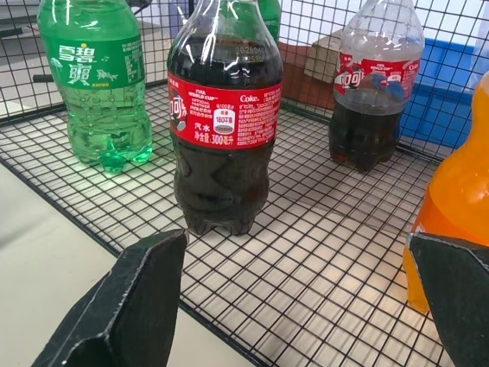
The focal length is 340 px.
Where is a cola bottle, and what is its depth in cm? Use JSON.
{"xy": [383, 39], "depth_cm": 24.8}
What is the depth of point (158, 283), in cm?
7.5
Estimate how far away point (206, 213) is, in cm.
20.9
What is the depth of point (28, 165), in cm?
27.0
